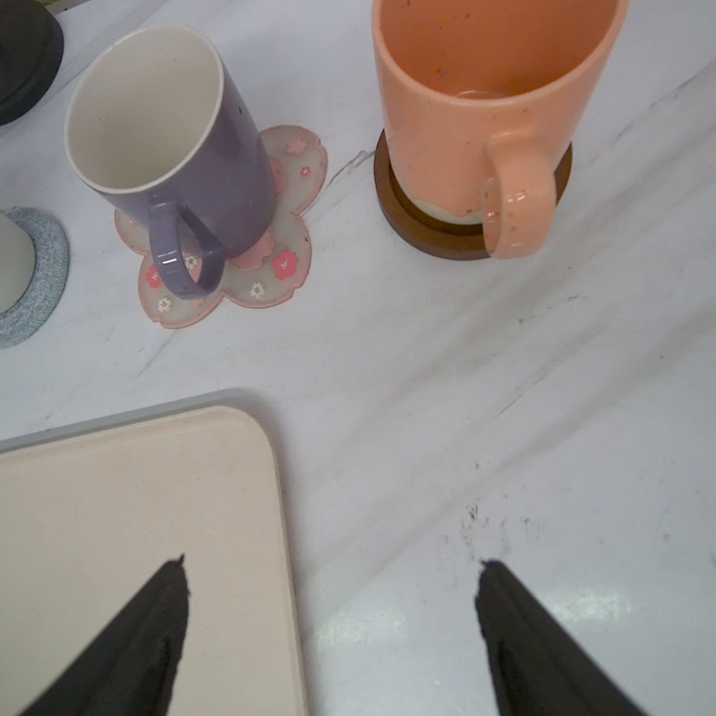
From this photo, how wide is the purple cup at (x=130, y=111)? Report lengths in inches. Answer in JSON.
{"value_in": 3.1}
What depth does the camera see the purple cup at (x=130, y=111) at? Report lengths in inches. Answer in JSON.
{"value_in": 9.1}
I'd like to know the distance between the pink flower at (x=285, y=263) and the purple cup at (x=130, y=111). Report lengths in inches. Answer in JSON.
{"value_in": 4.5}
